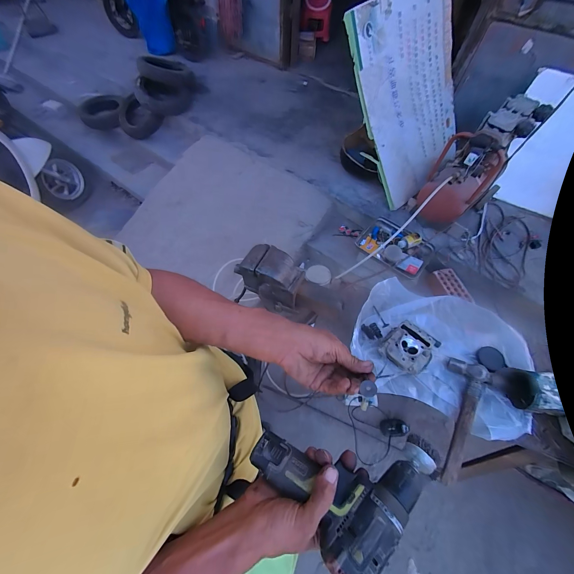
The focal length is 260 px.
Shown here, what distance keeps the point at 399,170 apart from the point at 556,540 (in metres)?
1.688

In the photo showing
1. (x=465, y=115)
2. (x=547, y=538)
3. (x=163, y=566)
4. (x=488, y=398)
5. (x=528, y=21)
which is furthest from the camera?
(x=465, y=115)

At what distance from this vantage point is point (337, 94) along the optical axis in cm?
199.1

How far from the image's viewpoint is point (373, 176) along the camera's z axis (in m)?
1.441

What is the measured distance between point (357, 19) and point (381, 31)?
143mm

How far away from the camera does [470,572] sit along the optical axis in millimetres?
919

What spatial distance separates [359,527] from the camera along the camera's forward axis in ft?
0.906

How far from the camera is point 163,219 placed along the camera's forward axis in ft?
5.373

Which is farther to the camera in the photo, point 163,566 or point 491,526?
point 491,526

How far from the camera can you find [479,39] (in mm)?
1426

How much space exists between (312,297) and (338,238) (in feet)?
2.841

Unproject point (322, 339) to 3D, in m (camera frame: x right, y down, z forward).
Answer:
(0.049, 0.072, 0.347)

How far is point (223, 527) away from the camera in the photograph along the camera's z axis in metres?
0.289

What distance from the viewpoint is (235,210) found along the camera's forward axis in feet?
5.275

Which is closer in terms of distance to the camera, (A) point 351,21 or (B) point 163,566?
(B) point 163,566

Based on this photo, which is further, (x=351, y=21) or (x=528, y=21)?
(x=528, y=21)

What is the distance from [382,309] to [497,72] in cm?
172.7

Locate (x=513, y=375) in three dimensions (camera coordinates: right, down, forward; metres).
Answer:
(0.582, 0.227, 0.656)

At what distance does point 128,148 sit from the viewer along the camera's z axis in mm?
1803

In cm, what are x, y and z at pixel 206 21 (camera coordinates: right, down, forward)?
(-61.5, -203.6, 195.9)

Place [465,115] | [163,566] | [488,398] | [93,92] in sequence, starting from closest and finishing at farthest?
1. [163,566]
2. [488,398]
3. [465,115]
4. [93,92]

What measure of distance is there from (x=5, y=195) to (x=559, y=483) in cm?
149.8

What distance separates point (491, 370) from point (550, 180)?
56.76 inches
